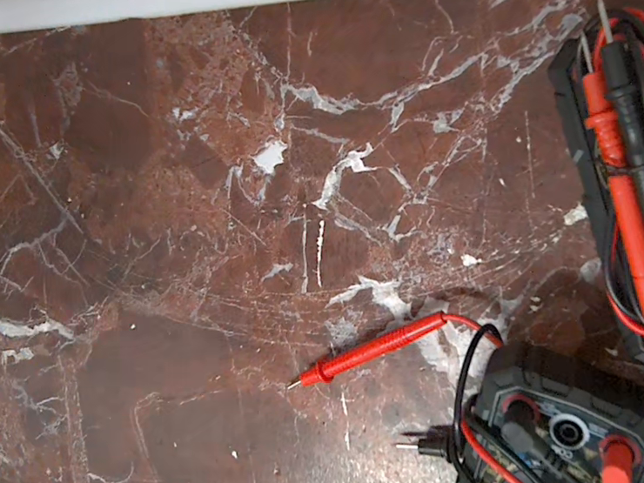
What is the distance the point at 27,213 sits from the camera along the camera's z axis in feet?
1.383

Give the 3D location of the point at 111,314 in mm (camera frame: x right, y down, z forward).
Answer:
(-131, 41, 388)

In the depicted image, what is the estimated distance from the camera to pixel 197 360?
13.93 inches

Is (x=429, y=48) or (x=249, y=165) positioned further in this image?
(x=249, y=165)

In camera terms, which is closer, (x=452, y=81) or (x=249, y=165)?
(x=452, y=81)

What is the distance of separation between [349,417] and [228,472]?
88mm

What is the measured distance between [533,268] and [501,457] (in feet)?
0.246

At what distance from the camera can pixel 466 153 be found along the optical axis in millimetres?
260

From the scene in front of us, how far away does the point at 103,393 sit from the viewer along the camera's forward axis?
0.398 meters

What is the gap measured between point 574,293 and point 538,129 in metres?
0.067

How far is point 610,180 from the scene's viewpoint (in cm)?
19.1

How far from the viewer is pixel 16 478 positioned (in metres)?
0.452

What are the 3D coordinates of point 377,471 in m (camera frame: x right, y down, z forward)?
(0.029, 0.105, 0.300)

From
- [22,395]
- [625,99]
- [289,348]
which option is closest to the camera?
[625,99]

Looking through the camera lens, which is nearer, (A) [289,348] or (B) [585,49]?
(B) [585,49]

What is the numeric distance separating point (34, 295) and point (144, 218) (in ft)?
0.389

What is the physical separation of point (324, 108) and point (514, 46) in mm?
99

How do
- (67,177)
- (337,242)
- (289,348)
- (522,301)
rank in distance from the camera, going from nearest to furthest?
(522,301), (337,242), (289,348), (67,177)

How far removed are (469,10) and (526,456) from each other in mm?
173

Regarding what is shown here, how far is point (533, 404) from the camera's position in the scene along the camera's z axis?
209mm

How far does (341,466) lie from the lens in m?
0.311

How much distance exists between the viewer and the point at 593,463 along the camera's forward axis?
20.5cm

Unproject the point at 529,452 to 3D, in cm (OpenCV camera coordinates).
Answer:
(7.0, 6.6, 19.9)
